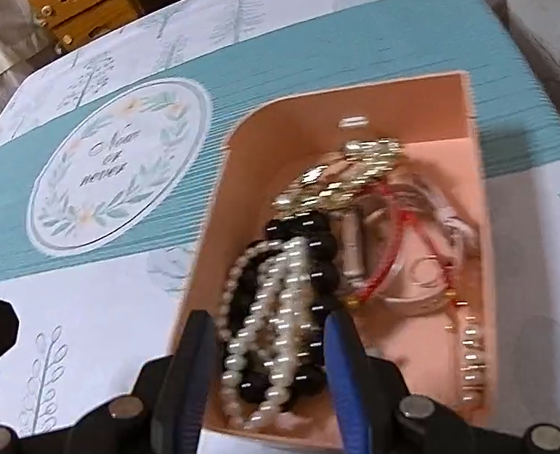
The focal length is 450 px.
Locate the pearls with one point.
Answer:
(274, 318)

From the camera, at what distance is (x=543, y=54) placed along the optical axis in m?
0.403

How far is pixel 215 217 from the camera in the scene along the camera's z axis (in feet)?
0.713

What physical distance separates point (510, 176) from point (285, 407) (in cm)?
16.4

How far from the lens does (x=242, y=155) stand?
24.4cm

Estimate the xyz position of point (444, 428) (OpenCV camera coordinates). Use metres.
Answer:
(0.030, 0.037, 0.072)

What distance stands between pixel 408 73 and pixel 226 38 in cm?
21.3

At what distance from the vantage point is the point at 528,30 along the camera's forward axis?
0.399 metres

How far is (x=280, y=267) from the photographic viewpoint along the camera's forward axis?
219 millimetres

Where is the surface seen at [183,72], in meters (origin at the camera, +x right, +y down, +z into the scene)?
(-0.095, -0.151, 0.411)

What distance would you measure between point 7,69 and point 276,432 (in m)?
1.524

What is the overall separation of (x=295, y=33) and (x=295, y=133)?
17.0cm

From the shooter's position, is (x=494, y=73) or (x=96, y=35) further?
(x=96, y=35)

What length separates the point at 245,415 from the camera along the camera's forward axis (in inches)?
7.23

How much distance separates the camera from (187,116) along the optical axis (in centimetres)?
36.1

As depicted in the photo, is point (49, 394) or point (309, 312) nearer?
point (309, 312)

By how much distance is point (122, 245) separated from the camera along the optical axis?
29.7cm

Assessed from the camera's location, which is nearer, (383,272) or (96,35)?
(383,272)
